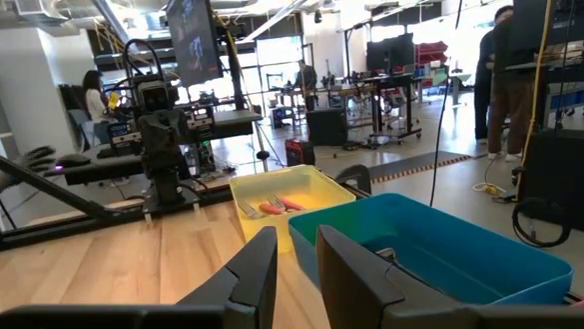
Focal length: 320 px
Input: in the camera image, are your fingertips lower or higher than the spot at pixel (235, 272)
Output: Higher
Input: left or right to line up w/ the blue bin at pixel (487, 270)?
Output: Right
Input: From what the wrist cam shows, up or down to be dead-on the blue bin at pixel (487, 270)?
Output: Down
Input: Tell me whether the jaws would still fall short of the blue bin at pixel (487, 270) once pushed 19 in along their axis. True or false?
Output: False
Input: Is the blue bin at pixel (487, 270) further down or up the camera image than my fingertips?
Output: Down
